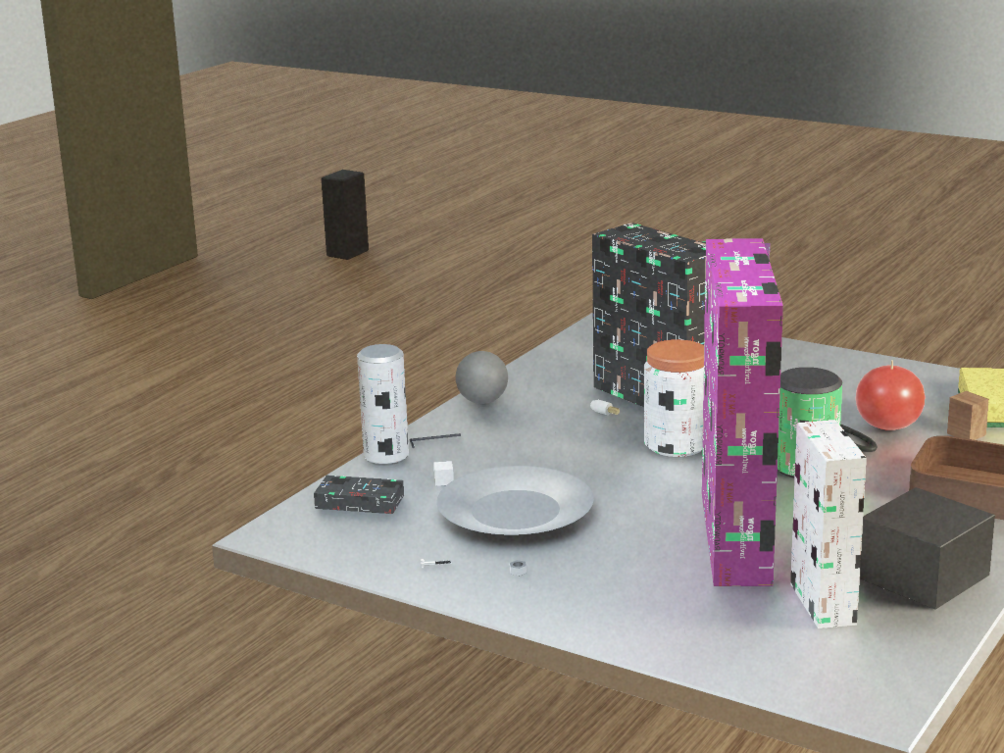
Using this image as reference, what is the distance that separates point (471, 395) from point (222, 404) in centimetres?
205.9

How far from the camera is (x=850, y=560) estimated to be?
1.546 metres

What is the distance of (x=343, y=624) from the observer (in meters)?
3.041

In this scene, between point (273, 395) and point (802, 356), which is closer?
point (802, 356)

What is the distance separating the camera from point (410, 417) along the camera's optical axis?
12.881 ft

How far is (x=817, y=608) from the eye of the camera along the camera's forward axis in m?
1.567

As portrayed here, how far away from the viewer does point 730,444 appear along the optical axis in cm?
159.3

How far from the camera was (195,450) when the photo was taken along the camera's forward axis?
3.783 m

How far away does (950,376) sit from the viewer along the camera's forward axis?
214.5 cm

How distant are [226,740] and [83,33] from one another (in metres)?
2.532

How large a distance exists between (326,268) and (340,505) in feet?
10.594

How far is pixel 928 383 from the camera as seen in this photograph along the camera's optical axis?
6.965 ft

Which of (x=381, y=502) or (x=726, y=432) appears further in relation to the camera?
(x=381, y=502)

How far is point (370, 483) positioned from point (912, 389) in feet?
2.118

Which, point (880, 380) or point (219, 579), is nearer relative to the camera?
point (880, 380)

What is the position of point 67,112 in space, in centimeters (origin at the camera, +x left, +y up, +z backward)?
(120.0, 72.9, -459.3)

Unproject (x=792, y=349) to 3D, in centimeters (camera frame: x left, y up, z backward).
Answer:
(-39.3, 3.6, -224.9)
